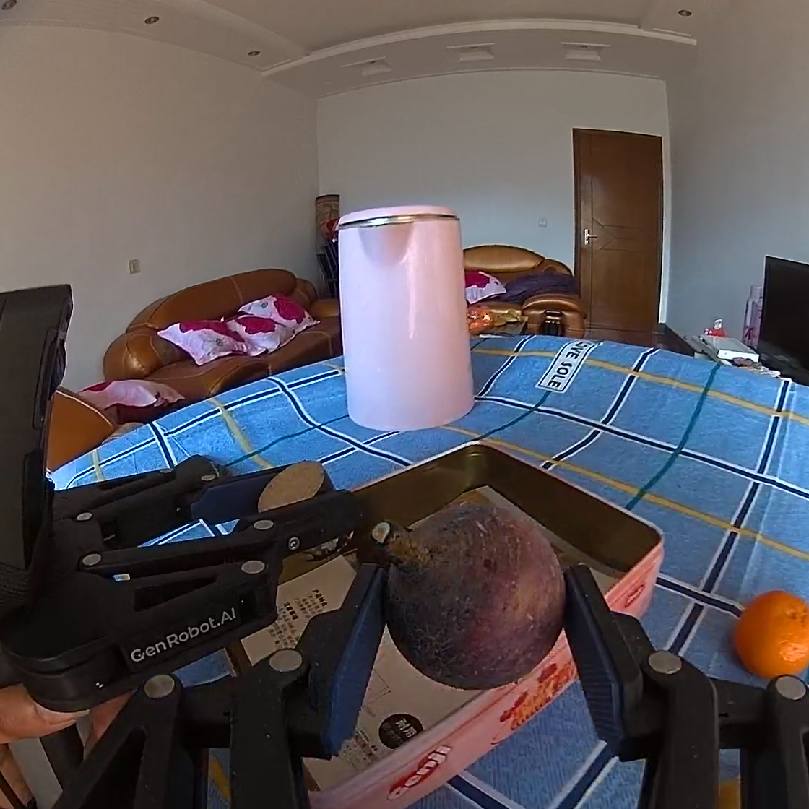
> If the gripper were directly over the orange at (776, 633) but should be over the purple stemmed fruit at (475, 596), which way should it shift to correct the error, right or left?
left
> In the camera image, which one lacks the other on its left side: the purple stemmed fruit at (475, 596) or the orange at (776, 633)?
the purple stemmed fruit
